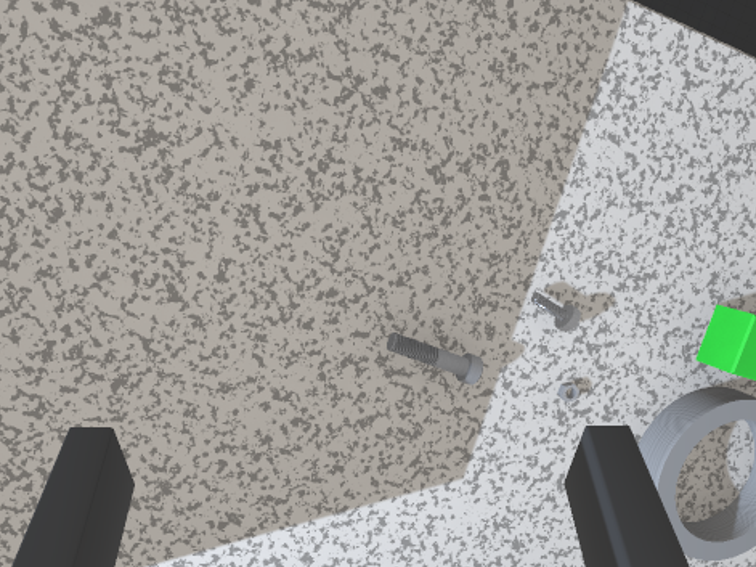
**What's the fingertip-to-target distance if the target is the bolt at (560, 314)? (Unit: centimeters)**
Approximately 28.7 cm.

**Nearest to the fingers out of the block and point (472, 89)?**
Point (472, 89).

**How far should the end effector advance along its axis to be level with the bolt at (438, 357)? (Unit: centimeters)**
Approximately 18.0 cm.

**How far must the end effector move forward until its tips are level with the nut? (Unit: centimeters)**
Approximately 19.0 cm.

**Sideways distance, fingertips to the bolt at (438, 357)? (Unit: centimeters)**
4.7 cm to the right.

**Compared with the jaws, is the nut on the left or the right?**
Right.

